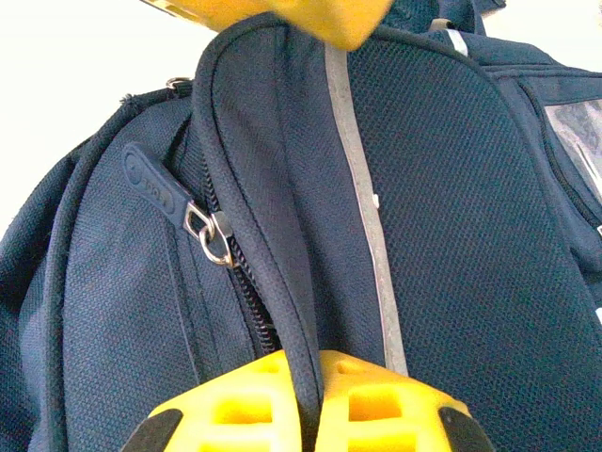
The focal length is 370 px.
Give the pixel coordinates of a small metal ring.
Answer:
(212,237)

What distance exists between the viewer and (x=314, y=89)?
0.121 m

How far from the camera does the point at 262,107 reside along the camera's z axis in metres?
0.109

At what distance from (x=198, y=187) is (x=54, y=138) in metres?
0.174

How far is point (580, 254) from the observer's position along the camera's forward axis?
184 mm

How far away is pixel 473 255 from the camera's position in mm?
134

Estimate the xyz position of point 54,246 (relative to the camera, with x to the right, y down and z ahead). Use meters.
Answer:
(-0.080, 0.005, 0.119)

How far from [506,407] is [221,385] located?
0.103m

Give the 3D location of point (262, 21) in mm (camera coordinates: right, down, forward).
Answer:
(-12, -64, 113)

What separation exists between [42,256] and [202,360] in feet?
0.258

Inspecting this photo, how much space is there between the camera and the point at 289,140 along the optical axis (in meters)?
0.114

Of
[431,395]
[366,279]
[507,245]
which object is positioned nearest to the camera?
[431,395]

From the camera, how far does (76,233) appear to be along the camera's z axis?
123 millimetres

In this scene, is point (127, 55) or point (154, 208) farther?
point (127, 55)

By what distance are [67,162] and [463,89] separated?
16.1 centimetres

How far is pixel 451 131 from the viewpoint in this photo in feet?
0.478

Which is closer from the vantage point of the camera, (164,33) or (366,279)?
(366,279)

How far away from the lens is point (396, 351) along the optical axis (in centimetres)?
11.2
